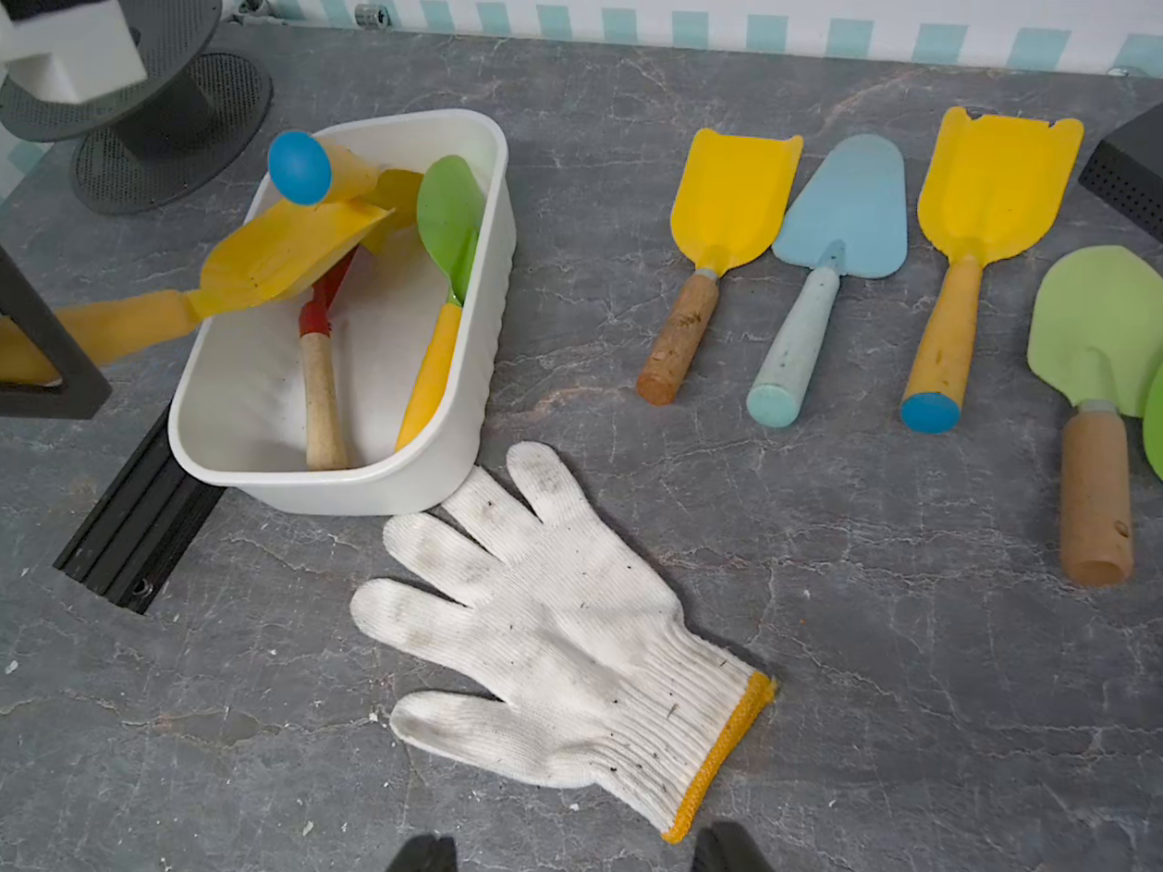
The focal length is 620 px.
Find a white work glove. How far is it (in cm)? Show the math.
Pixel: (627, 708)
Edge pixels: (452, 758), (650, 571)
Size in pixels = sqrt((650 - 452)**2 + (758 - 571)**2) = 272 px
Real size ~ 12.5 cm
Depth = focal length * real size / size in pixels = 620 * 12.5 / 272 = 28.5 cm
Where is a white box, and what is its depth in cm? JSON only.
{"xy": [238, 399], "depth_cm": 37.3}
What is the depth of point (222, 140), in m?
0.538
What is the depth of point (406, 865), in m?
0.083
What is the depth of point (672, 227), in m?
0.394
